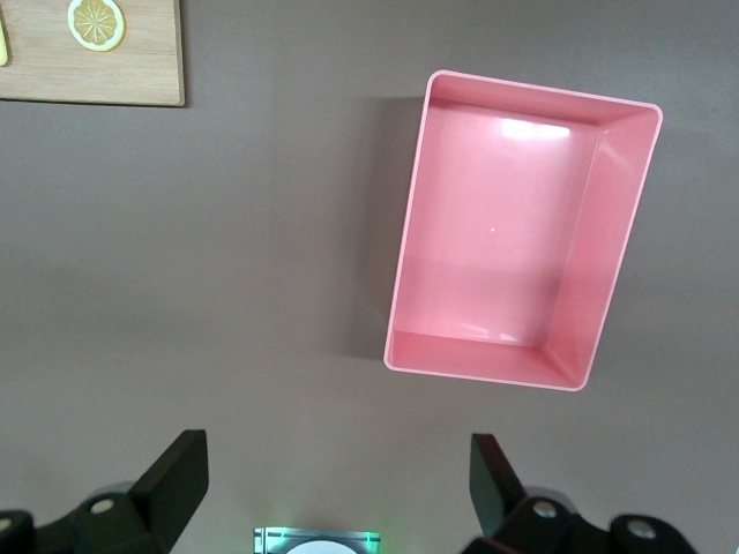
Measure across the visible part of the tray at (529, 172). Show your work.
Real span ≈ 32.4 cm
Edges: (498, 381), (546, 87)
Span in the image = √((546 − 498)² + (381 − 87)²) = 298 px
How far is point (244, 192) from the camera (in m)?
0.556
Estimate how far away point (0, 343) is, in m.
0.600
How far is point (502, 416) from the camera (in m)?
0.643
